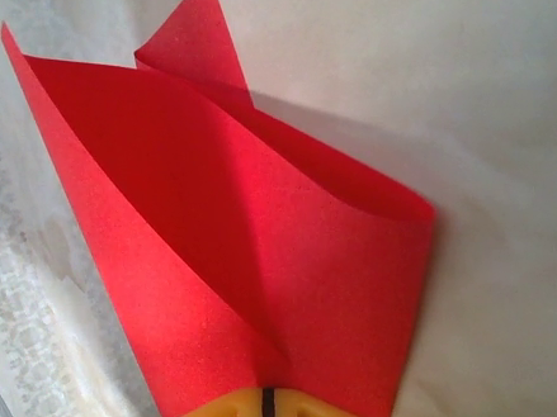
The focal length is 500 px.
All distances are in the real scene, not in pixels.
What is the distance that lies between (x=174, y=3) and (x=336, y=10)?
3.6 centimetres

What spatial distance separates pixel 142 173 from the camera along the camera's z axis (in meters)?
0.084

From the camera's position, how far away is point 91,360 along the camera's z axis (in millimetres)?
198

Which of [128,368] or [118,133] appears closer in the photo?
[118,133]

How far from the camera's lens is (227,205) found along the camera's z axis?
7.9 centimetres

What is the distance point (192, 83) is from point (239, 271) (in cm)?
3.2

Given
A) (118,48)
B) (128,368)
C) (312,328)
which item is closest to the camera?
(312,328)

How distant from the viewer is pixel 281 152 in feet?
0.223

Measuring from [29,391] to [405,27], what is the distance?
0.416 meters

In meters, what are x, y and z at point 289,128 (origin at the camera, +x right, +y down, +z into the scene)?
(0.002, -0.011, 0.071)

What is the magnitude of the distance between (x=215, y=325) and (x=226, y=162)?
29mm

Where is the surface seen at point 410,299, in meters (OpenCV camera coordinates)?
(0.016, 0.011, 0.061)

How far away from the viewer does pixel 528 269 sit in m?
0.050

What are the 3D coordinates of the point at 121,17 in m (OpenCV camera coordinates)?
(-0.031, -0.038, 0.099)

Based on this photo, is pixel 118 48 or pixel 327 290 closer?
pixel 327 290

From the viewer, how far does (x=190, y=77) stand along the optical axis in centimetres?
8.5

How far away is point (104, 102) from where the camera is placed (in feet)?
0.278

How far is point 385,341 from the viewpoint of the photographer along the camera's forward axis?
0.066 metres

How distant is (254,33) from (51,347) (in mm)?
239

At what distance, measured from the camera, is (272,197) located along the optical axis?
7.1 cm

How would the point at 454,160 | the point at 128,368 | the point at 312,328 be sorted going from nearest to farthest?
1. the point at 454,160
2. the point at 312,328
3. the point at 128,368

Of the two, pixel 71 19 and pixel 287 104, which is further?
pixel 71 19
